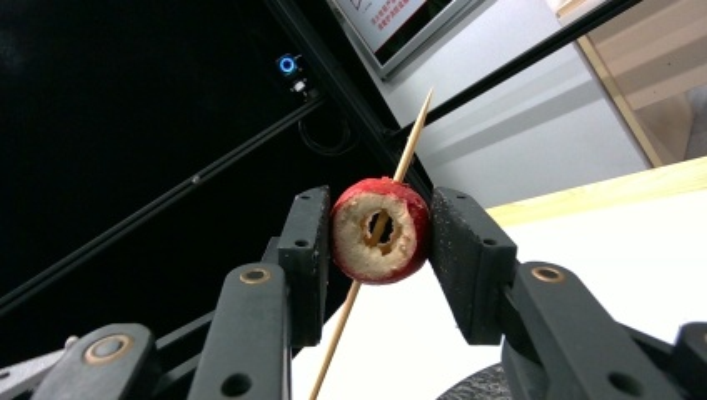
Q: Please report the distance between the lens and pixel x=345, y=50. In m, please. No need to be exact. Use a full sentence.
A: Pixel x=345, y=50 has a depth from the camera of 1.6 m.
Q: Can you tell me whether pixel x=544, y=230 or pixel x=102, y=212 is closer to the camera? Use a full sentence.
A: Measured from the camera, the closer of pixel x=544, y=230 and pixel x=102, y=212 is pixel x=544, y=230.
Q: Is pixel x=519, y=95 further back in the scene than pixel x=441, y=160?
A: Nope
